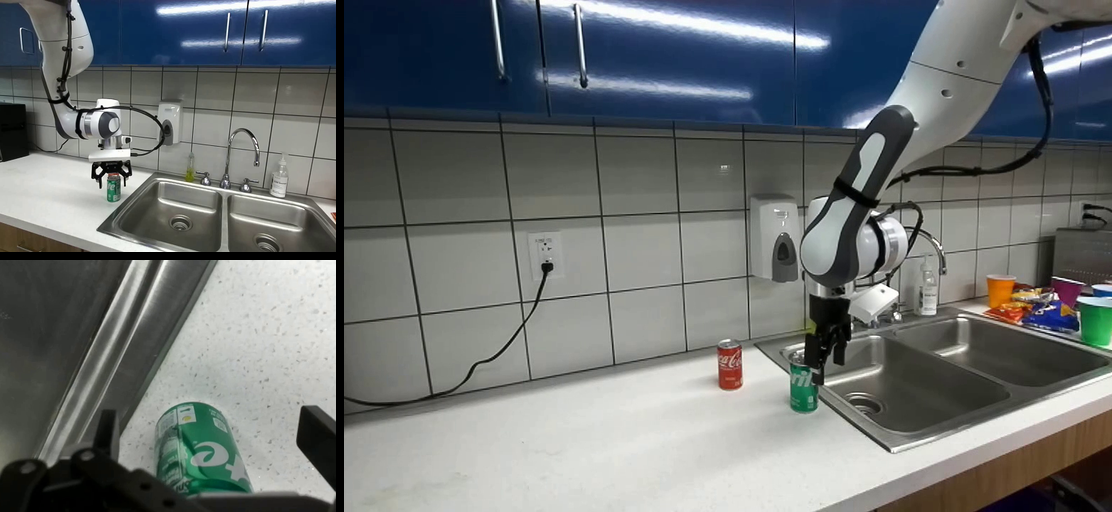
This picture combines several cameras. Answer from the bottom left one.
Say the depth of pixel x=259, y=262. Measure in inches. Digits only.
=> 9.2
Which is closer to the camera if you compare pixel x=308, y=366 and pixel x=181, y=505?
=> pixel x=181, y=505
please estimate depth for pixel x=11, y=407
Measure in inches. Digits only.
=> 15.1
